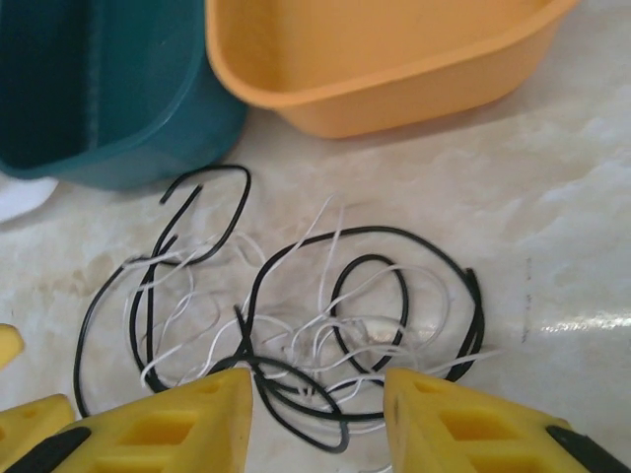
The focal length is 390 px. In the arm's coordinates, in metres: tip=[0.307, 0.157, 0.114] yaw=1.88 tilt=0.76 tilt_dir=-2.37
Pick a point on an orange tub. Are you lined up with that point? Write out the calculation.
Orange tub: pixel (347, 68)
Going straight down, the gripper lands at: (397, 356)
Gap right in the image ≈ -0.022 m
Gap up in the image ≈ 0.159 m
Image right, in the arm's axes = (cos(yaw), sin(yaw)) = (cos(1.88), sin(1.88)) = (-0.304, 0.953)
Image up, in the arm's axes = (-sin(yaw), cos(yaw)) = (-0.953, -0.304)
Move = gap right × image right + gap up × image up = -0.022 × (-0.304, 0.953) + 0.159 × (-0.953, -0.304) = (-0.145, -0.069) m
Target = tip + move = (0.307, 0.157) + (-0.145, -0.069) = (0.162, 0.088) m
Distance to move = √((-0.145)² + (-0.069)²) = 0.161 m
Lined up (within 0.02 m)? 0.161 ≥ 0.02, so no
